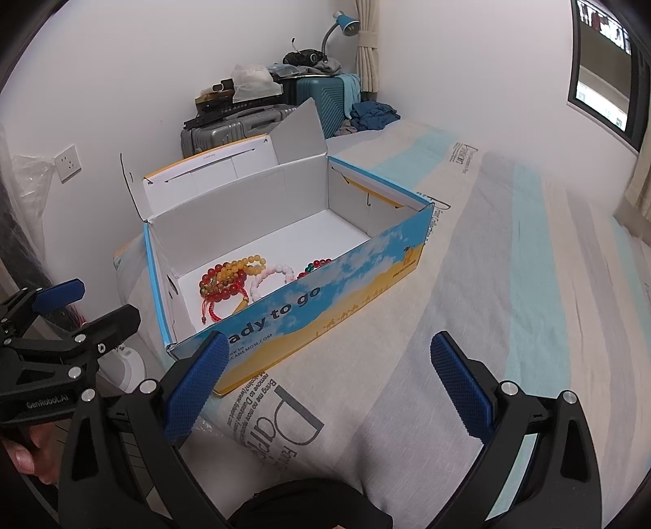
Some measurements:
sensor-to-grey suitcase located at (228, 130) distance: 64.2 centimetres
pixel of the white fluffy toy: Not in frame
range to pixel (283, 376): 26.1 centimetres
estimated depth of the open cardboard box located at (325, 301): 26.3 centimetres
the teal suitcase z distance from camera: 88.6 centimetres
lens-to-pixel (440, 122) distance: 102.5 centimetres
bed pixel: (508, 285)
